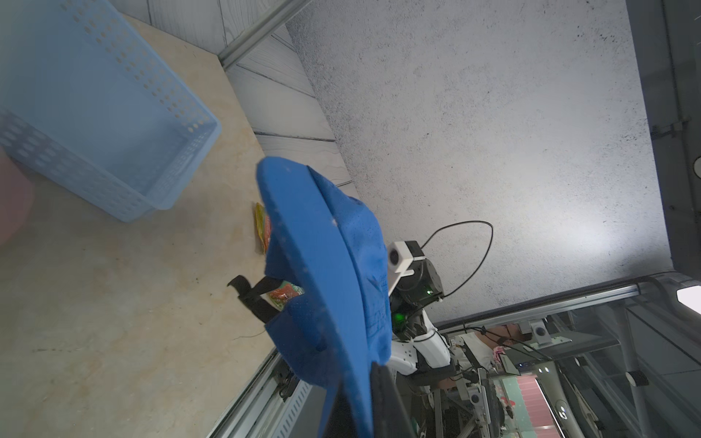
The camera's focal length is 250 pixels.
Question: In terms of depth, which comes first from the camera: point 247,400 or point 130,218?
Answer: point 130,218

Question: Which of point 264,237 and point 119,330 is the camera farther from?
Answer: point 264,237

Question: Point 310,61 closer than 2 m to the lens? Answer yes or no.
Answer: Yes

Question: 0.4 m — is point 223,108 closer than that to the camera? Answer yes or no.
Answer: No

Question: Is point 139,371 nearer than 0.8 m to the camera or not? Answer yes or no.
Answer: Yes

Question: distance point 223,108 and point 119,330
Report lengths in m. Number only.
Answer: 0.544

